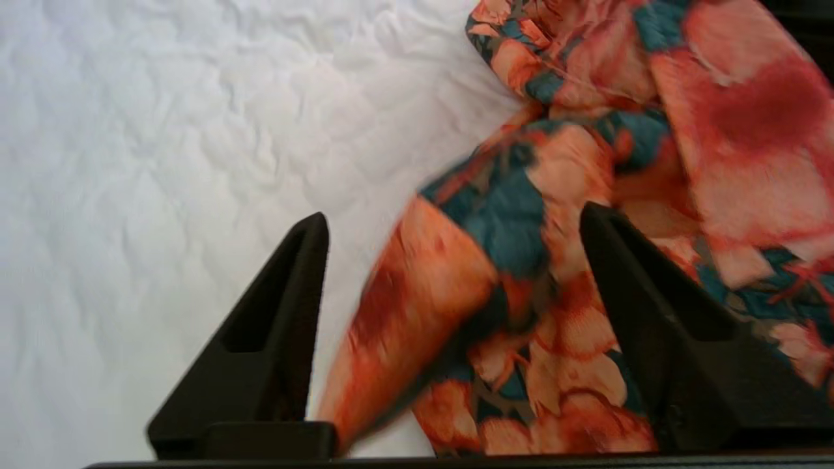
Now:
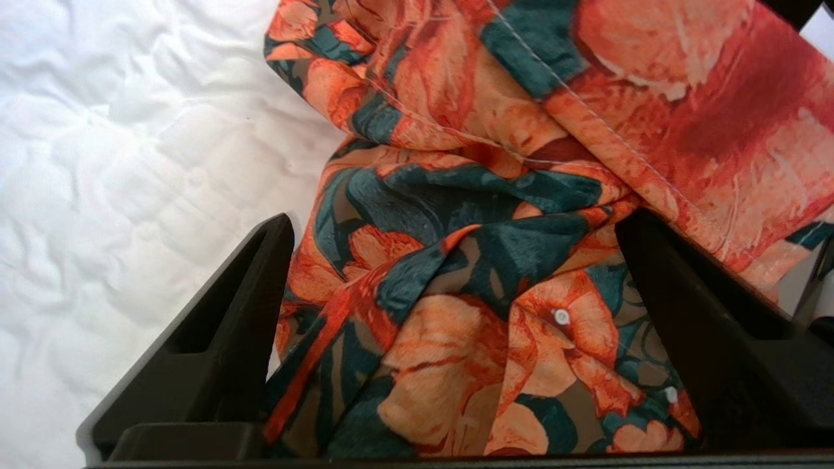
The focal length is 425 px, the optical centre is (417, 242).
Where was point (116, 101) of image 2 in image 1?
[340, 53]
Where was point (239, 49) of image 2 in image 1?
[440, 30]
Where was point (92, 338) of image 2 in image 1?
[286, 214]
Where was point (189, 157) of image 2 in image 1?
[384, 102]
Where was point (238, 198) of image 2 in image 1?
[414, 140]
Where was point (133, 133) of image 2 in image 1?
[348, 77]
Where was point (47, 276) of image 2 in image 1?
[267, 163]
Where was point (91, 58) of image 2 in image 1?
[332, 19]
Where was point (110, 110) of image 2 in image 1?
[334, 58]
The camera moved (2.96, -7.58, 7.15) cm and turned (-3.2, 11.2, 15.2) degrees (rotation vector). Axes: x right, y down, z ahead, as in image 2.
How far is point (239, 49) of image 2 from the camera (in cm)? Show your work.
Same point in image 1: (440, 30)
Lens distortion: small
Without the rotation = (440, 30) rotated by (3.2, -11.2, -15.2) degrees = (294, 7)
Parallax in x = 294 − 239 = 55 px
Pixels from centre = 294 − 417 = -123 px
Depth = (focal length × move right − pixels from centre × move ahead) ÷ parallax = (425 × 2.96 − (-123) × 7.15) ÷ 55 = (1258 − (-879.45)) ÷ 55 = 2137.45 ÷ 55 = 38.9 cm
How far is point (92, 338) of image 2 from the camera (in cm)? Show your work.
Same point in image 1: (286, 214)
Lens distortion: small
Without the rotation = (286, 214) rotated by (3.2, -11.2, -15.2) degrees = (182, 237)
Parallax in y = 237 − 338 = -101 px
Pixels from centre = 237 − 242 = -5 px
Depth = (focal length × move down − pixels from centre × move ahead) ÷ parallax = (425 × (-7.58) − (-5) × 7.15) ÷ (-101) = (-3221.5 − (-35.75)) ÷ (-101) = -3185.75 ÷ (-101) = 31.5 cm
